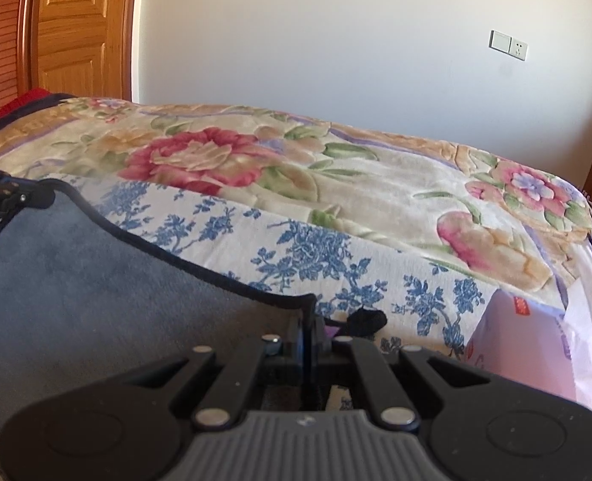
Input: dist the surface at x=284, y=166 to the surface at x=532, y=338? No need to be exact.
Output: 40 centimetres.
Input: Relative to the camera, is the surface at x=360, y=78 farther off than the pinkish packet near x=530, y=345?
Output: Yes.
Input: Please determine whether the surface at x=192, y=7 is closer to the camera than the surface at x=510, y=406.
Output: No.
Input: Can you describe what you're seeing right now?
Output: I see my dark gripper in front of a grey cloth item with black edging, with floral-patterned fabrics, a pinkish packet, a pale wall and a wooden door beyond it.
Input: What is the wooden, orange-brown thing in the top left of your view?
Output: It looks like a wooden door.
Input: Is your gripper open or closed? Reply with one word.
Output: Closed
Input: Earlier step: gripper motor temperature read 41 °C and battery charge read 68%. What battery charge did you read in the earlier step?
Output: The battery charge read 68%.
Input: How much is the distance from the pinkish packet near x=530, y=345 to the surface at x=510, y=406? No need to be exact.
Output: 9 centimetres.
